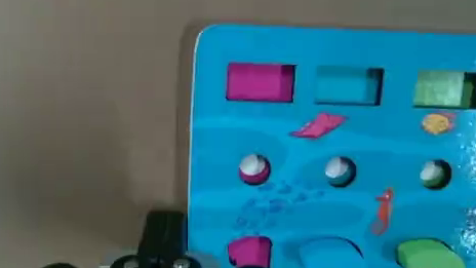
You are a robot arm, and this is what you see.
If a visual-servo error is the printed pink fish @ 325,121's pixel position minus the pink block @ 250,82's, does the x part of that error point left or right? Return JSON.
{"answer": "right"}

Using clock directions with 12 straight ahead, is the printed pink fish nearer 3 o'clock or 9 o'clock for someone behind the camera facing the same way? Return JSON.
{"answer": "3 o'clock"}

